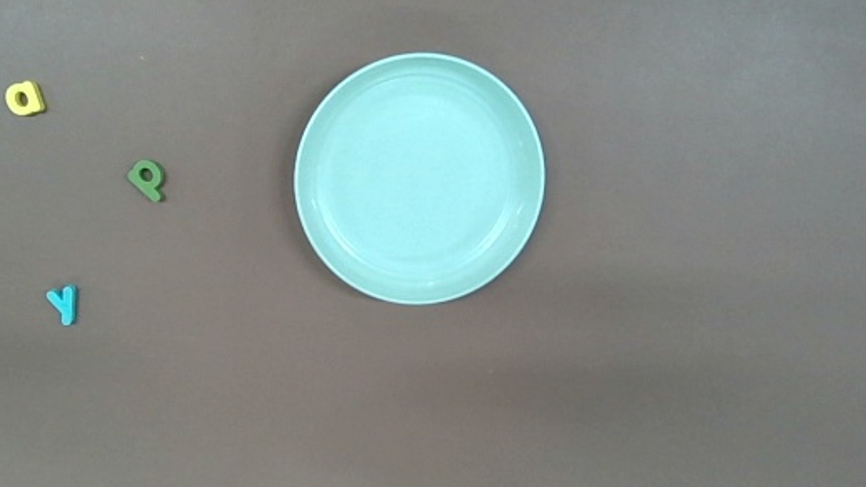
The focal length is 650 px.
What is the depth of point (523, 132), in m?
0.505
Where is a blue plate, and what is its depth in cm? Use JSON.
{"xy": [419, 165], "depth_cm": 52.8}
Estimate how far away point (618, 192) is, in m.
0.539
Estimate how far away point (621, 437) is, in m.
0.594
